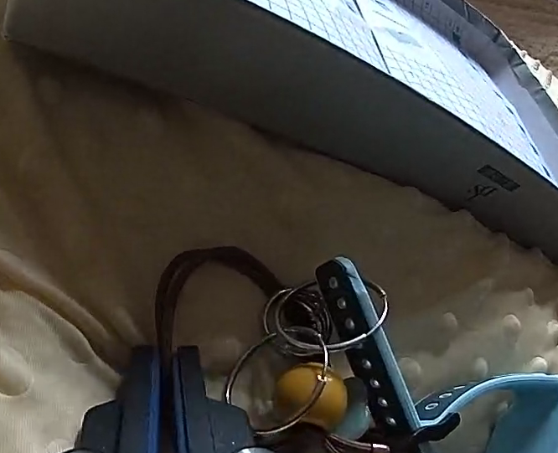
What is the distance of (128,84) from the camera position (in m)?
0.134

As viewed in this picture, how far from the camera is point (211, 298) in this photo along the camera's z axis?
4.77 inches

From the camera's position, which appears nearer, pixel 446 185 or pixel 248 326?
pixel 248 326

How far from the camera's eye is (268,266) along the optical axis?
0.137 m

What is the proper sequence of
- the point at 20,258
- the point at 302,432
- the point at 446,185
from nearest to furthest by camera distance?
the point at 20,258 < the point at 302,432 < the point at 446,185

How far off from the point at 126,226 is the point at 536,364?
150 millimetres

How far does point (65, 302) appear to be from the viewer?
95 millimetres

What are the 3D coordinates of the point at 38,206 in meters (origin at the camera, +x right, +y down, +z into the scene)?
(-0.051, -0.004, 0.102)

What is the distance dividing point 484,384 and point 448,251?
5.1 centimetres

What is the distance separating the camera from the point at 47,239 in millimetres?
99

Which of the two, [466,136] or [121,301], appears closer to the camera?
[121,301]

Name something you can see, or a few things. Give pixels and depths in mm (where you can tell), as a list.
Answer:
- brown cord [213,252]
- blue watch [522,434]: 144 mm

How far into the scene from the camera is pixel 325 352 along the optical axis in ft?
0.400

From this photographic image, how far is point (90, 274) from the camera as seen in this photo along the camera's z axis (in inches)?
4.02

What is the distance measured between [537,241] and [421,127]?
0.324ft

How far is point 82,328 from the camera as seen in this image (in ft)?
0.313

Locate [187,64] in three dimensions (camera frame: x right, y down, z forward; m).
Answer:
(-0.022, -0.042, 0.126)

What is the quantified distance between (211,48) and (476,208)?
0.117 m
